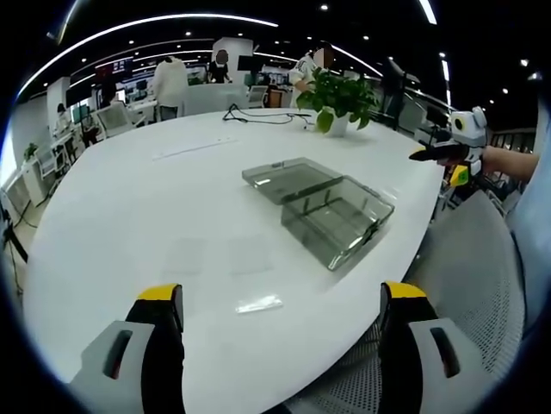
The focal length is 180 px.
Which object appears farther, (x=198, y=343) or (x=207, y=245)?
(x=207, y=245)

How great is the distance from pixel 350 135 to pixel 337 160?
1.361 ft

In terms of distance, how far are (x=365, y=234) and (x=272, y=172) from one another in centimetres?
20.8

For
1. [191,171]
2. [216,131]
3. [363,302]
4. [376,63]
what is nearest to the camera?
[363,302]

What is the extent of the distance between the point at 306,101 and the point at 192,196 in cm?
58.8

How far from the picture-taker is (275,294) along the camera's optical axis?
0.603 feet

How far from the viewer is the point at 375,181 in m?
0.436

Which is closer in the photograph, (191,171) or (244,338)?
(244,338)

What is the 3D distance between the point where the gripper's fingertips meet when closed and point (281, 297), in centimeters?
7.8

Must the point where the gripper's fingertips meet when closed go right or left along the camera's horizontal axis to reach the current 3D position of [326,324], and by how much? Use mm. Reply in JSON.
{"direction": "right", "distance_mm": 46}

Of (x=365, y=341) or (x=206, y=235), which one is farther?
(x=206, y=235)

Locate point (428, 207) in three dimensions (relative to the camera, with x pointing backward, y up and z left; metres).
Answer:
(-0.374, -0.004, -0.406)

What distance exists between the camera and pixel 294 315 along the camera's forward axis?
0.166m

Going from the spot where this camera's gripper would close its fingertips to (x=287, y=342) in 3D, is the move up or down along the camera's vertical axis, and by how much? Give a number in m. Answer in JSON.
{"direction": "down", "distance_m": 0.075}

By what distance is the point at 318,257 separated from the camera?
227mm

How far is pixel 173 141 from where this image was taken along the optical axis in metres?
0.525

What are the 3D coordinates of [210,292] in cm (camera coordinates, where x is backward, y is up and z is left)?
(-17.3, -9.6, 7.6)

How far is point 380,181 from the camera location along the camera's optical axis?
0.441 metres

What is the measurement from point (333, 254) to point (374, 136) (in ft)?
3.360

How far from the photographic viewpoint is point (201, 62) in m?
3.784

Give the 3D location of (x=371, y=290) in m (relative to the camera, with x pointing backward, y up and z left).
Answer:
(-0.193, -0.108, -0.117)

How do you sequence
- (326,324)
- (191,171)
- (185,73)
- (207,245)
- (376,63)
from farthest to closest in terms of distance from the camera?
(376,63)
(185,73)
(191,171)
(207,245)
(326,324)

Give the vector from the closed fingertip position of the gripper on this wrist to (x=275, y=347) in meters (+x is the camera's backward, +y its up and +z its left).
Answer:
(-0.020, -0.077, 0.007)

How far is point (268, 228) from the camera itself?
263 mm

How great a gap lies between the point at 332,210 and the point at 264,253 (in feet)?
0.494

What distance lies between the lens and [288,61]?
4.169 m

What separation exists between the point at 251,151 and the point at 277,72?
541.9 centimetres
